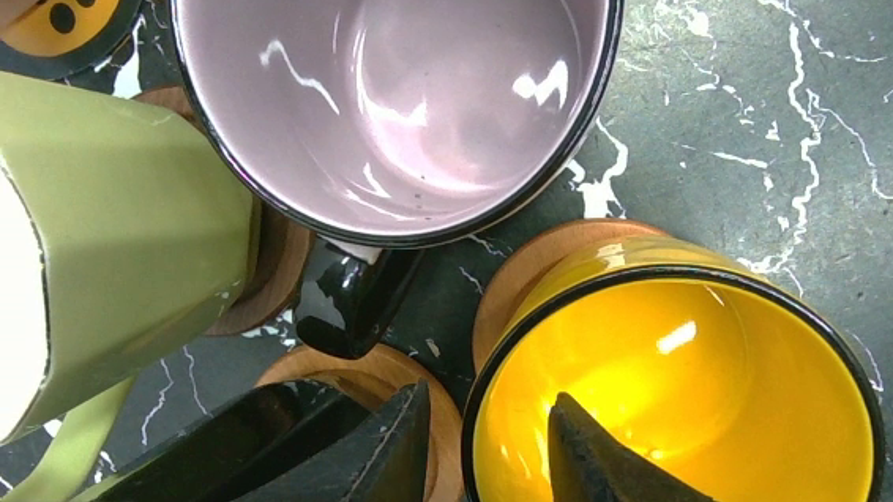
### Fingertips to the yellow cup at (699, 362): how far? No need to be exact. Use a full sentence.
Distance from the claw tips to the yellow cup at (699, 362) is estimated at 3 inches.

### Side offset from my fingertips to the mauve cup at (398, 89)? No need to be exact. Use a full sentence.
In the left-right direction, the mauve cup at (398, 89) is displaced from the claw by 1 inch to the left.

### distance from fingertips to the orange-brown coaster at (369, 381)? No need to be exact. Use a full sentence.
Measured from the fingertips, the orange-brown coaster at (369, 381) is 3 inches away.

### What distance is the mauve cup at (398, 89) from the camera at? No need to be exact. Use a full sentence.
Along the camera's viewing axis, the mauve cup at (398, 89) is 8 inches out.

